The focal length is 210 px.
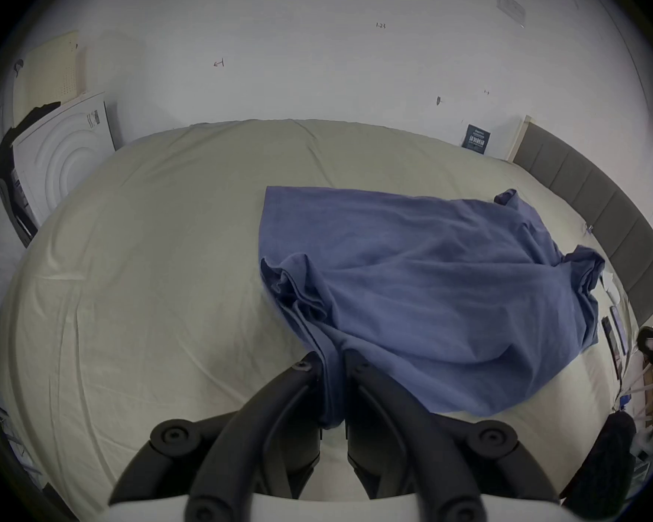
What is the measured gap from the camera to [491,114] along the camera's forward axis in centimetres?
70.9

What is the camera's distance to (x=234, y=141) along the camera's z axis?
17.94 inches

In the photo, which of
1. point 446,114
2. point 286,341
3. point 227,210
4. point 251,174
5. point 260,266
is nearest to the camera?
point 286,341

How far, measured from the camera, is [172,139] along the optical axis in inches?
20.29

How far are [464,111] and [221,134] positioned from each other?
1101mm

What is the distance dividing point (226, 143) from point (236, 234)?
1.253 feet

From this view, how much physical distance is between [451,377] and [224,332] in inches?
7.59

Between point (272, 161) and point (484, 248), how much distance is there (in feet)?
1.25

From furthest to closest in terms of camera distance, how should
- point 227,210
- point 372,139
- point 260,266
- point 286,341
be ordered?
point 372,139, point 227,210, point 260,266, point 286,341

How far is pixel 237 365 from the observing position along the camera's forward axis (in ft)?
0.45

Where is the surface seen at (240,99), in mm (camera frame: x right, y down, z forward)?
(-376, -691, 682)

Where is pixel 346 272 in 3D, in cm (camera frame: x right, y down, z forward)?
(1.8, 1.0, 18.7)

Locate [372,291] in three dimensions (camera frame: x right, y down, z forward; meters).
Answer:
(0.039, 0.026, 0.177)

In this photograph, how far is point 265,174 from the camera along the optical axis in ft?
1.08

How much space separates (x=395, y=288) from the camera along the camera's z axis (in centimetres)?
18.0

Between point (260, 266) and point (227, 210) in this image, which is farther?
point (227, 210)

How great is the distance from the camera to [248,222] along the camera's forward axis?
24.3cm

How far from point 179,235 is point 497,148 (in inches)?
58.45

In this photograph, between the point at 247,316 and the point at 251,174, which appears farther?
the point at 251,174

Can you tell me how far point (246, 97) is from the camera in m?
0.68

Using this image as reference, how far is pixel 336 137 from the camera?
1.704 feet

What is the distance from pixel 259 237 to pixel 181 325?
121 millimetres
